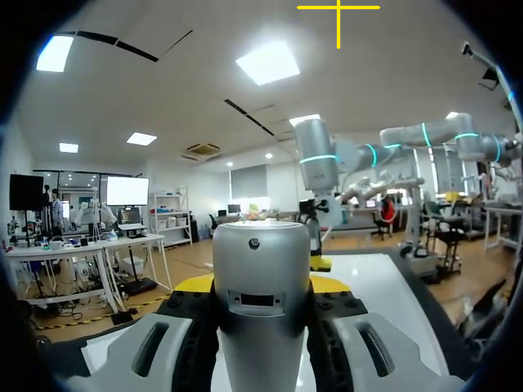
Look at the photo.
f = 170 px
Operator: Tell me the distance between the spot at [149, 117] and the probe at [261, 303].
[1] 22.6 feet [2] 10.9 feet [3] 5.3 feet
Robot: [2] 10.9 feet
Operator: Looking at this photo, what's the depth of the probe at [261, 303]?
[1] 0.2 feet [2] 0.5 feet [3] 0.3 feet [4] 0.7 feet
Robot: [1] 0.2 feet
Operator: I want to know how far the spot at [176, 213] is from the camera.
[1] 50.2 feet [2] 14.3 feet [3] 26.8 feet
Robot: [2] 14.3 feet
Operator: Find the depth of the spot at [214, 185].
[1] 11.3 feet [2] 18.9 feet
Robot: [2] 18.9 feet
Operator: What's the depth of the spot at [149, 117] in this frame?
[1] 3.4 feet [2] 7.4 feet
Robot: [2] 7.4 feet
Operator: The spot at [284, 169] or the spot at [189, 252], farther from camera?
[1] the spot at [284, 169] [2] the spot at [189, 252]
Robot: [1] the spot at [284, 169]
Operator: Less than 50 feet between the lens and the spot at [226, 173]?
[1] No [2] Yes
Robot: [2] Yes
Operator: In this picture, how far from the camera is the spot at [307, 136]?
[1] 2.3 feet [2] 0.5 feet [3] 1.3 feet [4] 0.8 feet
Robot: [3] 1.3 feet
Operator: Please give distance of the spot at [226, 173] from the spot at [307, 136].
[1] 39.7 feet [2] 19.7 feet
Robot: [2] 19.7 feet
